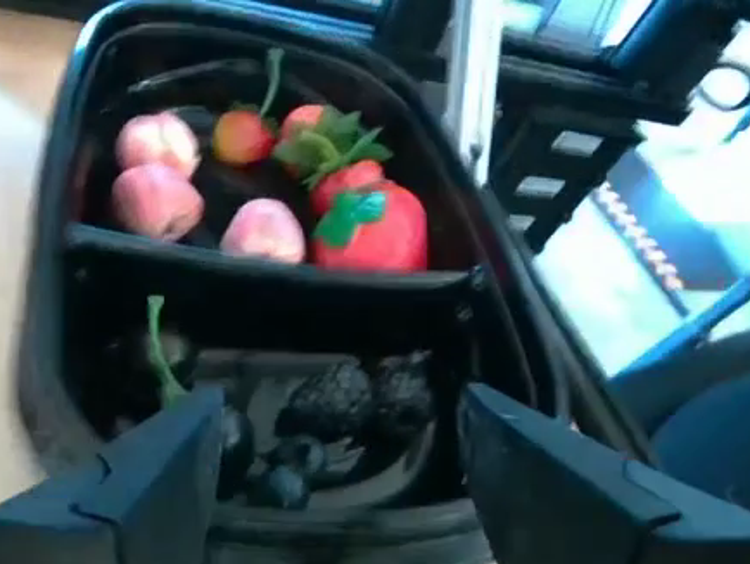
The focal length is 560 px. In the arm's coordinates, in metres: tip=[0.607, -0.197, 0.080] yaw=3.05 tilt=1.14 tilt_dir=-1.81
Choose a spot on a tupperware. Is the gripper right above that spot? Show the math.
Tupperware: pixel (386, 535)
Going straight down, the gripper lands at: (254, 556)
Gap right in the picture ≈ 0.016 m
Gap up in the picture ≈ -0.014 m (measured parallel to the ground, though from here the point appears above the landing spot)
Picture right, in the arm's axes = (cos(yaw), sin(yaw)) = (cos(3.05), sin(3.05)) = (-0.996, 0.091)
Picture up, in the arm's axes = (-sin(yaw), cos(yaw)) = (-0.091, -0.996)
Move = gap right × picture right + gap up × picture up = 0.016 × (-0.996, 0.091) + (-0.014) × (-0.091, -0.996) = (-0.015, 0.015) m
New position = tip + move = (0.607, -0.197) + (-0.015, 0.015) = (0.592, -0.182) m
Length of the move = √((-0.015)² + 0.015²) = 0.021 m
Lined up (within 0.02 m)? 0.021 ≥ 0.02, so no
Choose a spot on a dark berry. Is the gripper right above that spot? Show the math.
Dark berry: pixel (329, 407)
Going straight down, the gripper lands at: (254, 556)
Gap right in the picture ≈ 0.017 m
Gap up in the picture ≈ 0.041 m
Picture right, in the arm's axes = (cos(yaw), sin(yaw)) = (cos(3.05), sin(3.05)) = (-0.996, 0.091)
Picture up, in the arm's axes = (-sin(yaw), cos(yaw)) = (-0.091, -0.996)
Move = gap right × picture right + gap up × picture up = 0.017 × (-0.996, 0.091) + 0.041 × (-0.091, -0.996) = (-0.021, -0.039) m
New position = tip + move = (0.607, -0.197) + (-0.021, -0.039) = (0.586, -0.236) m
Length of the move = √((-0.021)² + (-0.039)²) = 0.044 m
Lined up (within 0.02 m)? 0.044 ≥ 0.02, so no
